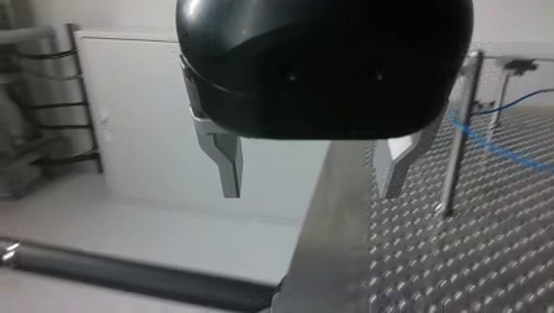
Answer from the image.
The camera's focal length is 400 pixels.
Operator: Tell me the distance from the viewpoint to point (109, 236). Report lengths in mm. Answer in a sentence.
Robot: The distance from the camera to point (109, 236) is 1515 mm.
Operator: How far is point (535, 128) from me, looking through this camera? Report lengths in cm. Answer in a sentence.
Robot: The distance between the lens and point (535, 128) is 64.9 cm.
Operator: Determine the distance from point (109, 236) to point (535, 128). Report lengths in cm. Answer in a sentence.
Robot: The vector from point (109, 236) to point (535, 128) has a length of 141.3 cm.
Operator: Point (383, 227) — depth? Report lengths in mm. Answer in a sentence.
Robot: Along the camera's viewing axis, point (383, 227) is 367 mm out.
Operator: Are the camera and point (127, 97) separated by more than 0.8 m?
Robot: Yes.
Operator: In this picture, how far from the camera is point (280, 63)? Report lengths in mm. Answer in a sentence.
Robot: Relative to the camera, point (280, 63) sits at a depth of 77 mm.
